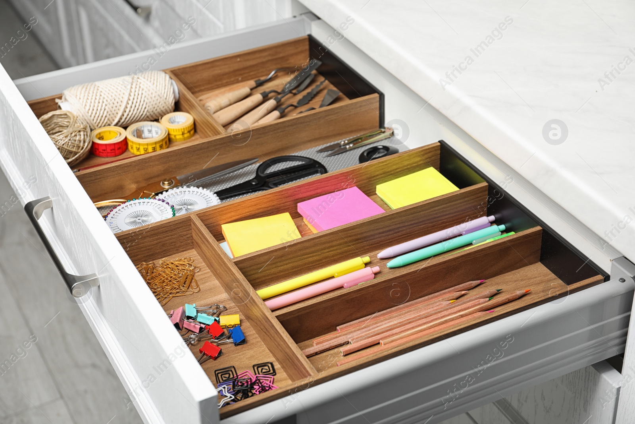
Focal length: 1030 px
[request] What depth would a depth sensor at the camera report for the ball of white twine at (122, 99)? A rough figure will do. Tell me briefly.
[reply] Maybe 142 cm.
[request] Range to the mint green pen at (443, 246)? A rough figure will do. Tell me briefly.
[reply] Approximately 118 cm.
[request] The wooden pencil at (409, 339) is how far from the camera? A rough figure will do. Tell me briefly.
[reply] Around 106 cm.
